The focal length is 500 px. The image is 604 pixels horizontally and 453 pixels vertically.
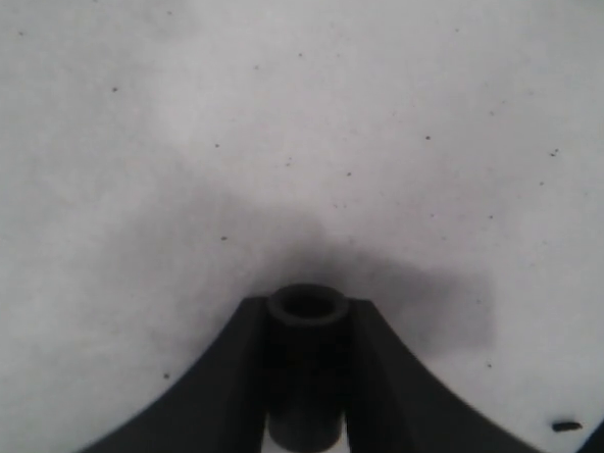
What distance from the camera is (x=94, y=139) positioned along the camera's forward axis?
10.7 centimetres

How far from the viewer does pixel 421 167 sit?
0.127m

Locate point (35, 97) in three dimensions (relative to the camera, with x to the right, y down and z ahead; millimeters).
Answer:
(-55, -27, 104)

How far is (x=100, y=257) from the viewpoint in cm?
10.8

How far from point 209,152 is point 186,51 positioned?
0.023 meters

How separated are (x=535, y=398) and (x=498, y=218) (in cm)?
4.9

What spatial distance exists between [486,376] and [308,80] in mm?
88

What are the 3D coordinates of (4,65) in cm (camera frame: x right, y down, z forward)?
(-6.1, -3.3, 10.2)

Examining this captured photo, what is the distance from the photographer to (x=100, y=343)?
0.109m

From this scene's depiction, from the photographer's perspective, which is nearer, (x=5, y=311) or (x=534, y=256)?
(x=5, y=311)

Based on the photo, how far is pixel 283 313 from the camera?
10.4 centimetres

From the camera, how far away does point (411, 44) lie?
125 millimetres

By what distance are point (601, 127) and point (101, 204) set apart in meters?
0.132

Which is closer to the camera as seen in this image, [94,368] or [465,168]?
[94,368]

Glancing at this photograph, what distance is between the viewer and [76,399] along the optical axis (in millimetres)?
108

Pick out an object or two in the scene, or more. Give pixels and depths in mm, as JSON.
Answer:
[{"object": "black sleeve", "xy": [305, 380], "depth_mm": 105}]

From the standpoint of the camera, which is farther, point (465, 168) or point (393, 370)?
point (465, 168)

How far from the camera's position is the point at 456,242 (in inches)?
5.11
